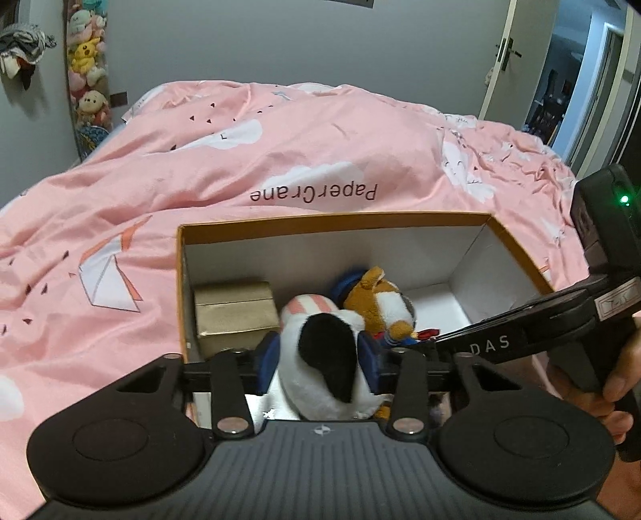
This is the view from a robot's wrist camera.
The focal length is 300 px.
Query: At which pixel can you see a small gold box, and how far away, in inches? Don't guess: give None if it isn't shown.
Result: (234, 315), 8 in
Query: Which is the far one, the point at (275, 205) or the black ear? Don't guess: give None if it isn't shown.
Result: the point at (275, 205)
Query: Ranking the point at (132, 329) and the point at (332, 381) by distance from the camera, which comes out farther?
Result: the point at (132, 329)
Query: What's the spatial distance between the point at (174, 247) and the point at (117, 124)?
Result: approximately 75 in
